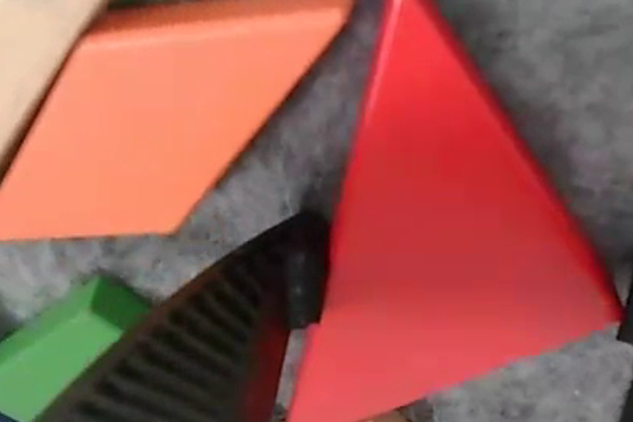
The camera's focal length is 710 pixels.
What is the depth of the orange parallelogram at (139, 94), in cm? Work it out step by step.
True size ≈ 2.5 cm
Edge pixels: (76, 42), (228, 168)
Apparent size = √((228 - 76)² + (168 - 42)²) = 197 px
Depth = focal length × true size / apparent size = 710 × 2.5 / 197 = 9.0 cm
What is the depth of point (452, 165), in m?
0.10
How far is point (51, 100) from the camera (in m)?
0.10
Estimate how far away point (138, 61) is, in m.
0.09
